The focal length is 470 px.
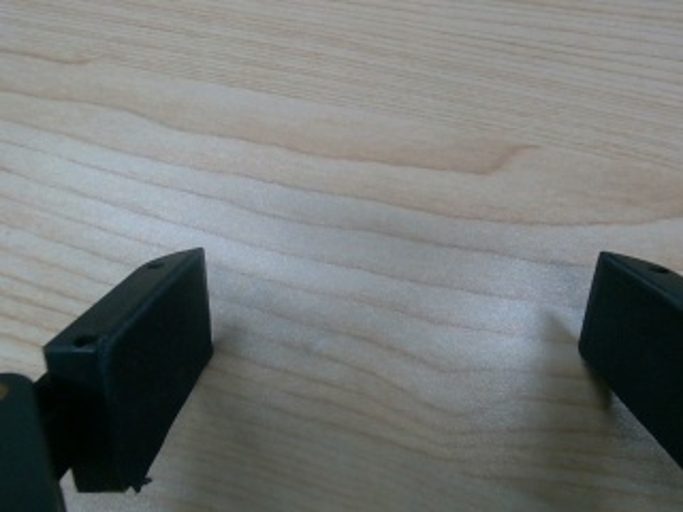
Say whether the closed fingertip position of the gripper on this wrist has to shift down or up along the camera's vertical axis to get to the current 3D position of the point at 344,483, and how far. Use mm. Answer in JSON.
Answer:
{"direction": "down", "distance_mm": 49}

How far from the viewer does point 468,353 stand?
121mm

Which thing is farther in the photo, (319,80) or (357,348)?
(319,80)

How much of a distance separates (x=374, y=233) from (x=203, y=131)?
64mm

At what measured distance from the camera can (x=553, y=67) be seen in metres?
0.150

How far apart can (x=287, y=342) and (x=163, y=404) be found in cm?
4.7

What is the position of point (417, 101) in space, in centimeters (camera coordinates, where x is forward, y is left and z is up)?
(14.8, -2.4, 4.9)

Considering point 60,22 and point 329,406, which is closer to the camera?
point 329,406

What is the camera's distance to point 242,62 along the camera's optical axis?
15.7 centimetres

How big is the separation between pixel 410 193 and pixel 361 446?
0.071 m

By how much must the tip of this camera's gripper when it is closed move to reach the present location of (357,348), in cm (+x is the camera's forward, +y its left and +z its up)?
(1.1, 0.6, -1.8)

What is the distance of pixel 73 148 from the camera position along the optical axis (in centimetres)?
14.8

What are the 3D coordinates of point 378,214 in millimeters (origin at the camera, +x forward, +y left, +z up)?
(135, -11, 12)

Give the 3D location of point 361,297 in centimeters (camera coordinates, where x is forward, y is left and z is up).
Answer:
(12.7, -0.6, -1.1)

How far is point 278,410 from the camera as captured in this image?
0.393ft

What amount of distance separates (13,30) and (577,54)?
19.7 centimetres

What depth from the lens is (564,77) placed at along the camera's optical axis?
0.148 m

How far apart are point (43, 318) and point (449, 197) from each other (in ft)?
0.395

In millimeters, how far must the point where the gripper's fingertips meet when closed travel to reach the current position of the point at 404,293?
16

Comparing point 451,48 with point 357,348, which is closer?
point 357,348

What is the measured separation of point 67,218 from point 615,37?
18.6 cm

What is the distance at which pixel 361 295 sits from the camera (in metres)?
0.127

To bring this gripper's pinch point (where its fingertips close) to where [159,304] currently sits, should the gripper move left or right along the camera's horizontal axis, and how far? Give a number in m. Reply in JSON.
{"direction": "left", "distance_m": 0.041}

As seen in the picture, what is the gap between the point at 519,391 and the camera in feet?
0.385

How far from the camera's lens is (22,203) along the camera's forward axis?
5.60 inches
